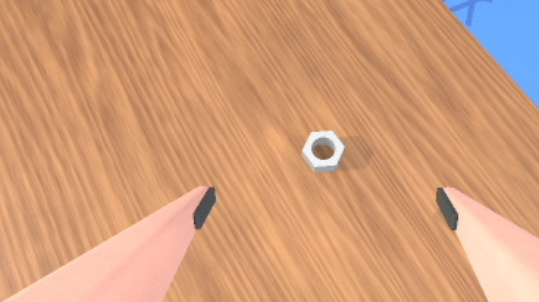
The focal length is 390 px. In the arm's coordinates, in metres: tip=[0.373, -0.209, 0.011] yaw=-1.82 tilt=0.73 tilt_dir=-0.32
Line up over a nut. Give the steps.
Nut: pixel (326, 141)
Going straight down, the gripper lands at: (317, 223)
Offset right in the image ≈ 0.004 m
Offset up in the image ≈ 0.043 m
Image right, in the arm's axes = (cos(yaw), sin(yaw)) = (cos(-1.82), sin(-1.82)) = (-0.247, -0.969)
Image up, in the arm's axes = (-sin(yaw), cos(yaw)) = (0.969, -0.247)
Move = offset right × image right + offset up × image up = 0.004 × (-0.247, -0.969) + 0.043 × (0.969, -0.247) = (0.041, -0.014) m
New position = tip + move = (0.373, -0.209) + (0.041, -0.014) = (0.414, -0.223) m
Distance to move = √(0.041² + (-0.014)²) = 0.043 m
Lined up to begin with (within 0.02 m)? 0.043 ≥ 0.02, so no
